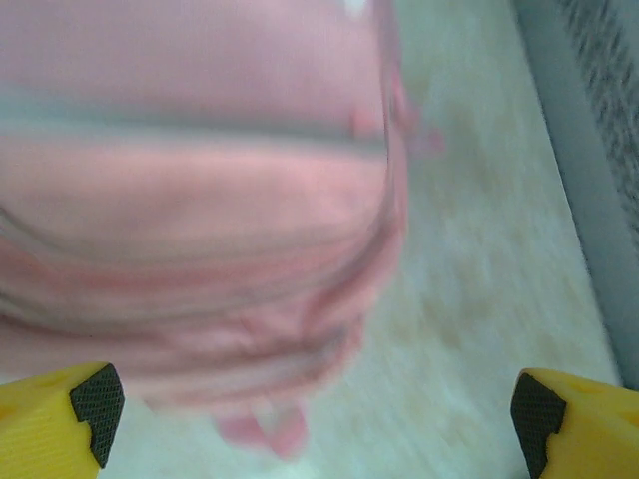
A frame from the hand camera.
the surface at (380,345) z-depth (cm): 33.8
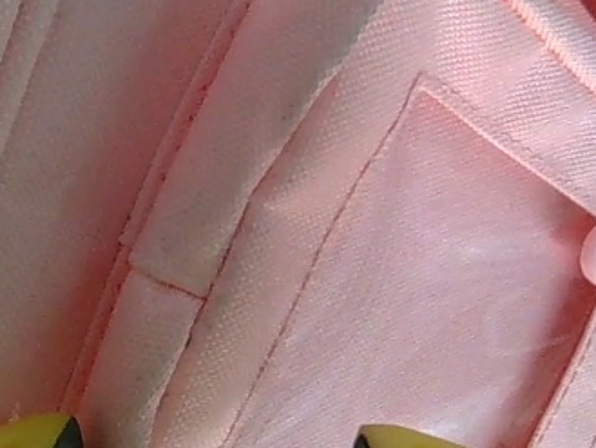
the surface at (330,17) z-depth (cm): 9.0
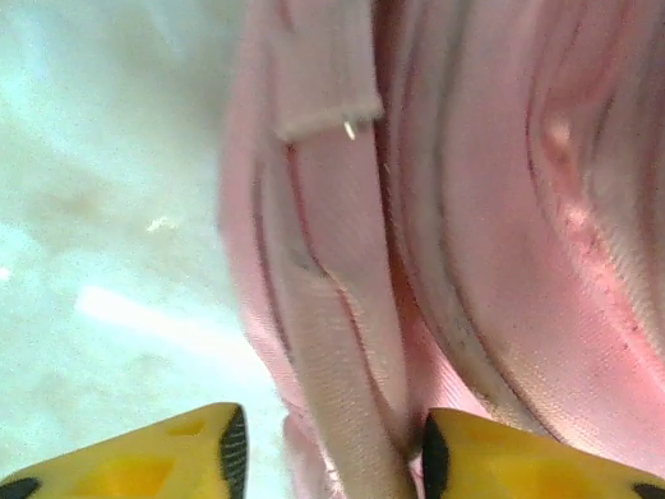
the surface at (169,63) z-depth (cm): 14.8
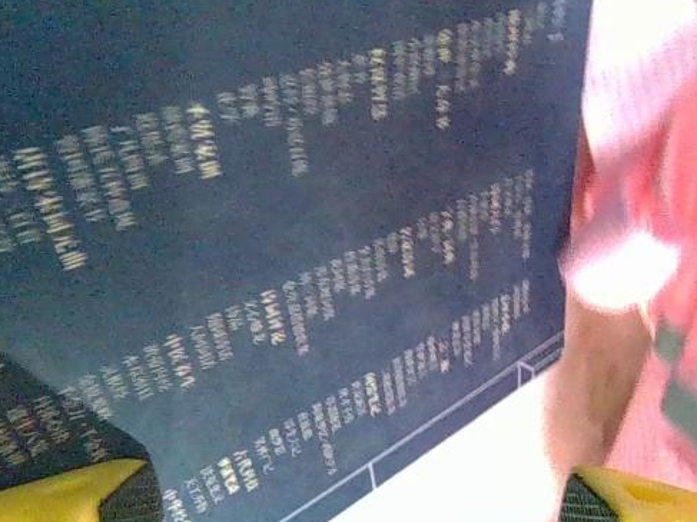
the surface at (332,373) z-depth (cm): 11.4
